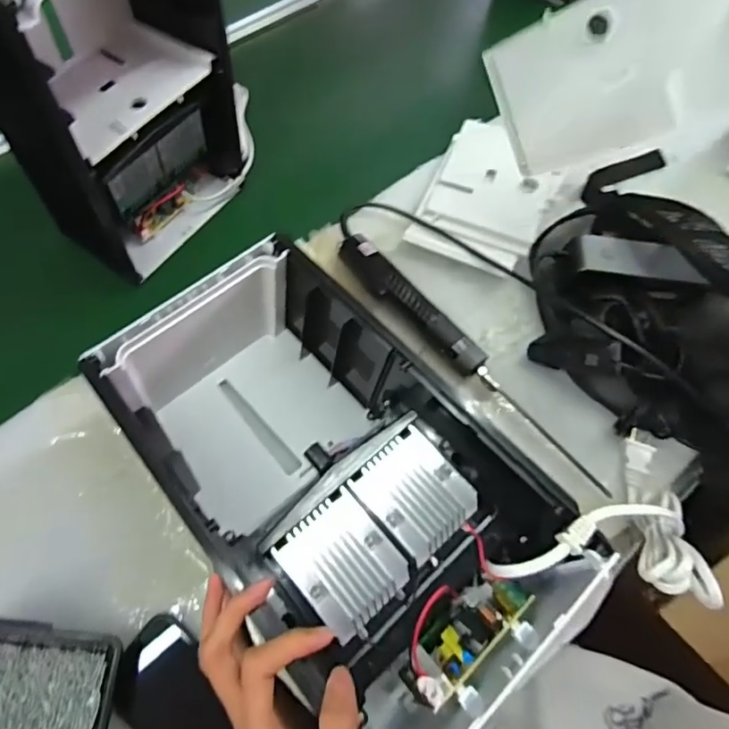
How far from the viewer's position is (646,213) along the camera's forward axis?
0.622 metres

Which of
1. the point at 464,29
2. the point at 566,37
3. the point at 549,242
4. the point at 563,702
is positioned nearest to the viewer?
the point at 566,37

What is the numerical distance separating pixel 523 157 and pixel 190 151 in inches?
14.32

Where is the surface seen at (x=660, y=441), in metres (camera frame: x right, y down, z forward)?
(0.269, 0.067, 0.563)

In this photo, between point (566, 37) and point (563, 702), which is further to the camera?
point (563, 702)

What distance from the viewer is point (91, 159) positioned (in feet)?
1.412

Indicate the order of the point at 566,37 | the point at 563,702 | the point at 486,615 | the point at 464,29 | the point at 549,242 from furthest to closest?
the point at 464,29 > the point at 549,242 > the point at 563,702 > the point at 566,37 > the point at 486,615

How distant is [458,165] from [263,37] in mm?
477

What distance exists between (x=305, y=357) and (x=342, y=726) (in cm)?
32.9

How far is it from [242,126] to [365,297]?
0.340m

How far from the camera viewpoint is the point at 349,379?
52.8 centimetres

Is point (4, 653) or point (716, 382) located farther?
point (716, 382)

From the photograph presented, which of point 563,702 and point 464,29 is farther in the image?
point 464,29

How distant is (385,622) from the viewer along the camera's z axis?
37.6 cm

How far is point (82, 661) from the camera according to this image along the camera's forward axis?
40.2 centimetres

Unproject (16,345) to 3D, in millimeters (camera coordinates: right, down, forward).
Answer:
(-978, -54, 1307)

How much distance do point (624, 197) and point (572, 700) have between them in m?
0.510

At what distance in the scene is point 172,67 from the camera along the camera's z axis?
49.3 centimetres

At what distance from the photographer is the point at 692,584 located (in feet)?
1.371

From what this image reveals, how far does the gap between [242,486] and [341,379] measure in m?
0.142

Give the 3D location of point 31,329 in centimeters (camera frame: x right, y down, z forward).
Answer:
(-94.4, -10.0, 132.3)

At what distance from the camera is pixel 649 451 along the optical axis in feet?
1.811

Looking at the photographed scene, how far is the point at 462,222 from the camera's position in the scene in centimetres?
63.2
